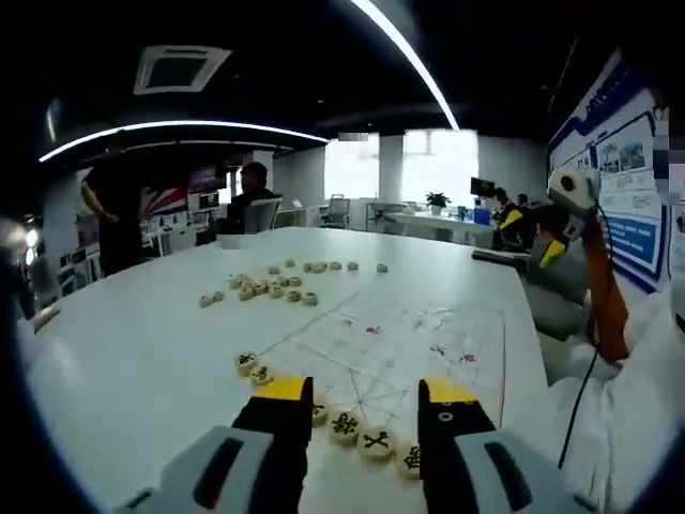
Looking through the camera, point (374, 146) is about 475.3 cm away.
From where the picture was taken, point (344, 358) is about 23.0 cm away.
In this image, the depth of point (543, 191) is roughly 308.4 cm.
From the viewpoint of this photo, point (484, 386) is 17.9 cm away.
From the lens, point (373, 253) is about 66.3 cm away.
